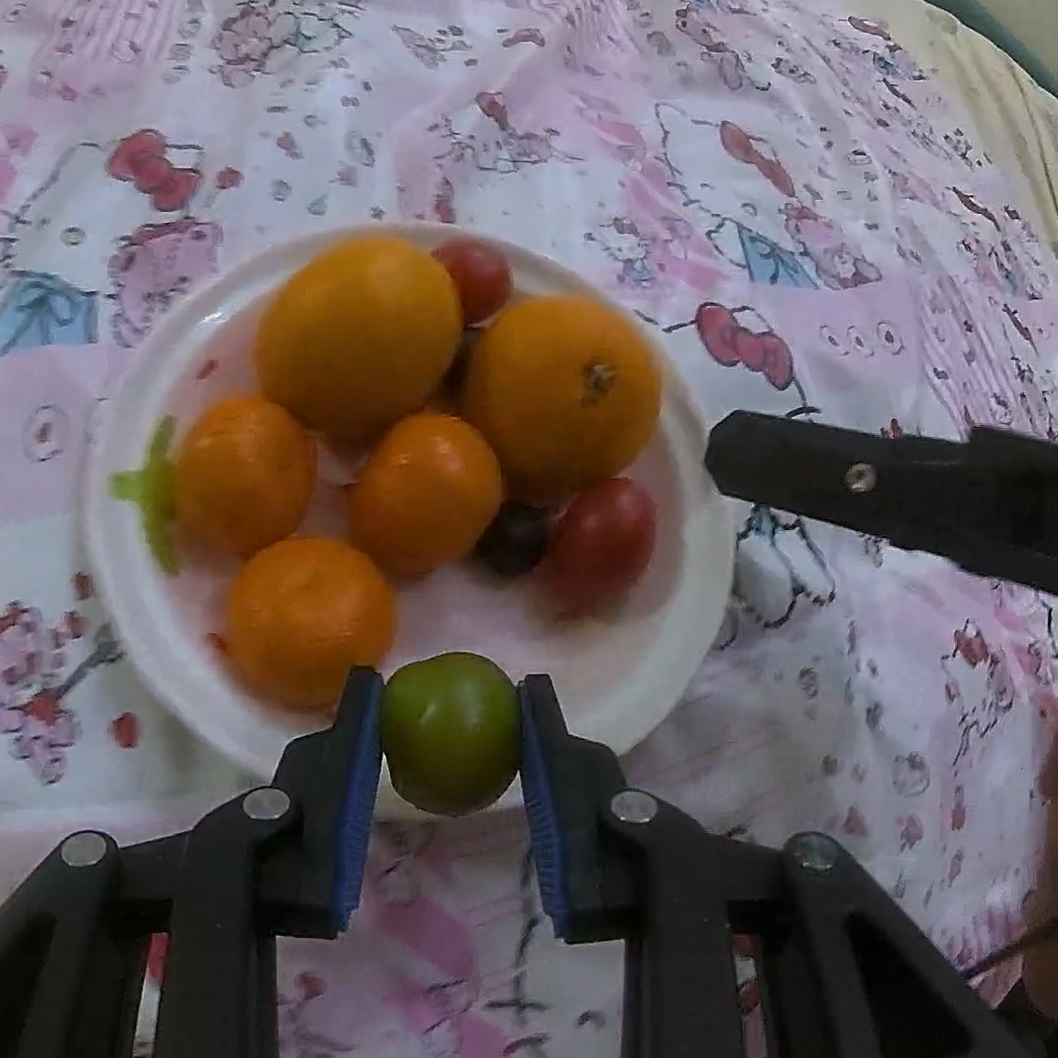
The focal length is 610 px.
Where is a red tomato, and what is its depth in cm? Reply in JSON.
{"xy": [600, 542], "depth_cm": 17.1}
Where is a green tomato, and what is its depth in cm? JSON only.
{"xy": [449, 730], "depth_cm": 10.7}
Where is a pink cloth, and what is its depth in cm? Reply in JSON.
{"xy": [541, 99], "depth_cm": 26.6}
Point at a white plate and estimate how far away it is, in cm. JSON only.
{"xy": [680, 456], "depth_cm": 19.6}
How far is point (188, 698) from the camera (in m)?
0.137
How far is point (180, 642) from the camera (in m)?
0.147
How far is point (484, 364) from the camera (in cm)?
17.2
